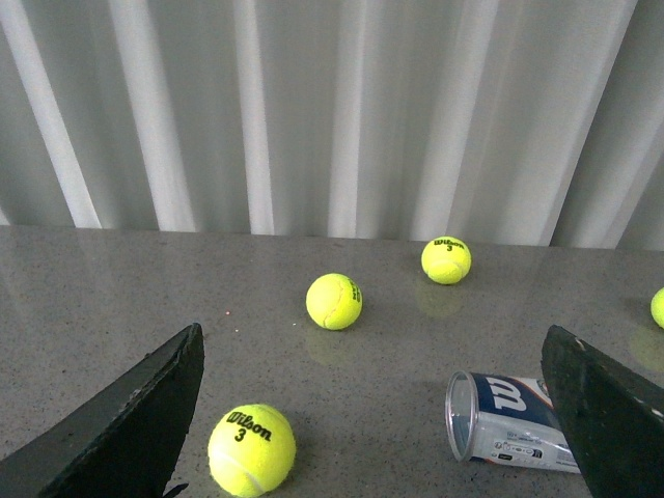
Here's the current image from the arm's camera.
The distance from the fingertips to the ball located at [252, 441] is 24.9 cm.
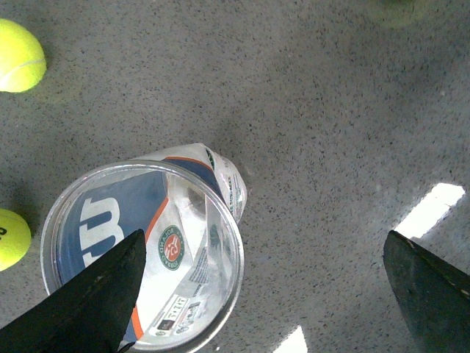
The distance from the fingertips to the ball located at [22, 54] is 31.8 cm.
